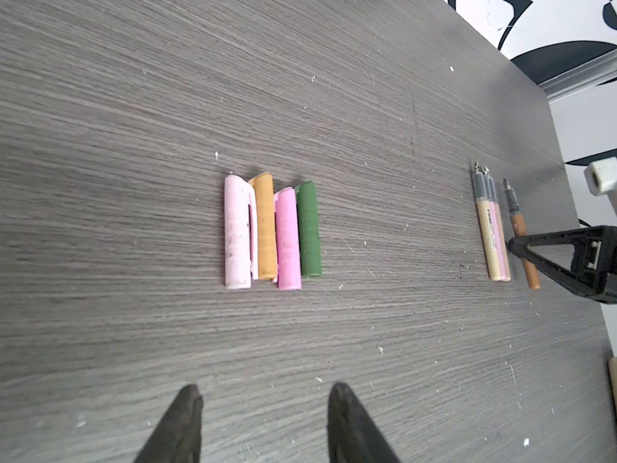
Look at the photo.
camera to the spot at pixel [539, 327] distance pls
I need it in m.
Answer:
0.452 m.
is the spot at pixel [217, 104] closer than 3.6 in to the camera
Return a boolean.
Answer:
False
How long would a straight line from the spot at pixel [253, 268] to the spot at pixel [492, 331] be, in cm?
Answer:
29.2 cm.
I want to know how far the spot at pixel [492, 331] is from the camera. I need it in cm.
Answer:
37.1 cm.
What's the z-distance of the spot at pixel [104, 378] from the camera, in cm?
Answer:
13.4 cm.
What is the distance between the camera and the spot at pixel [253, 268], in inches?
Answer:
7.1 in.
